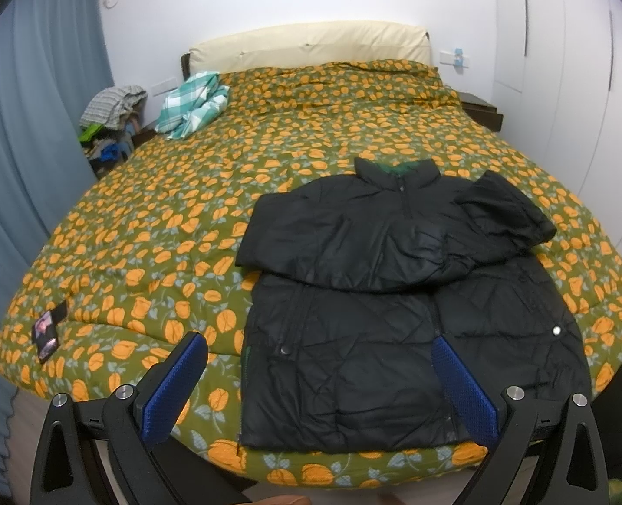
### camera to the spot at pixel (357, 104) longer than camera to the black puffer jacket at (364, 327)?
Yes.

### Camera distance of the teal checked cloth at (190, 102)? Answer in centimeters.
123

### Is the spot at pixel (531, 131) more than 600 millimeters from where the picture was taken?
Yes.

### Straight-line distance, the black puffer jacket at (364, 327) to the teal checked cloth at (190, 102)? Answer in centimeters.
152

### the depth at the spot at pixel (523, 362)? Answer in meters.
0.23

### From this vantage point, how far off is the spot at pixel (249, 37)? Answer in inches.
51

